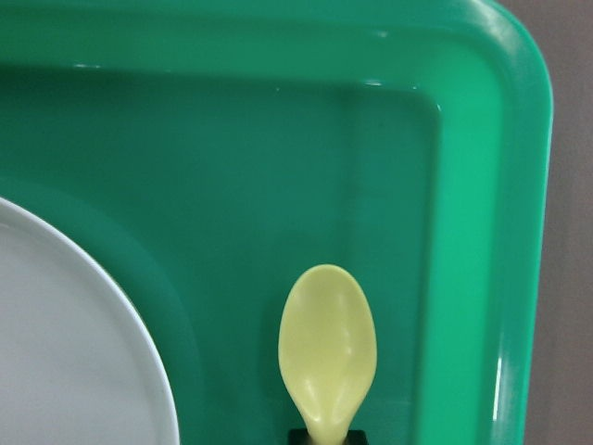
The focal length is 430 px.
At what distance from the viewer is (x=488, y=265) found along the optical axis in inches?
6.28

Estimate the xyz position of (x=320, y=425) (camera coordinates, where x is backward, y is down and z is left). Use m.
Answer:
(-0.136, 0.063, -0.007)

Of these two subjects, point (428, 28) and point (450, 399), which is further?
point (450, 399)

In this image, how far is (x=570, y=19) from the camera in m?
0.166

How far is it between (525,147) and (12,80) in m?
0.182

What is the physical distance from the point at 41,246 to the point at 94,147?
1.53 inches

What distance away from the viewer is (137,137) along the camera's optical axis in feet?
0.510

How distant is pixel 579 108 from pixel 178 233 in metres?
0.164

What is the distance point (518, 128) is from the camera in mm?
150

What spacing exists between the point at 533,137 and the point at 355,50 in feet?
0.226

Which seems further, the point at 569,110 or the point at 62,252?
the point at 569,110

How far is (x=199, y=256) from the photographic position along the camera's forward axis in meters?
0.160

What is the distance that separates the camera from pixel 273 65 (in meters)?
0.154

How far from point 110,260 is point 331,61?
0.108 metres

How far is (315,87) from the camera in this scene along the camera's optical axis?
158 millimetres

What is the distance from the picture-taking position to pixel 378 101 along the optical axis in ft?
0.526

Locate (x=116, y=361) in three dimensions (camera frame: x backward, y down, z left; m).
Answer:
(-0.151, 0.048, 0.063)

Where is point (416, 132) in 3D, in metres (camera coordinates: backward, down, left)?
(-0.162, -0.035, -0.045)

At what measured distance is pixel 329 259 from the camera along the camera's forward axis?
6.42 inches

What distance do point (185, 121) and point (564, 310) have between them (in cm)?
16.8
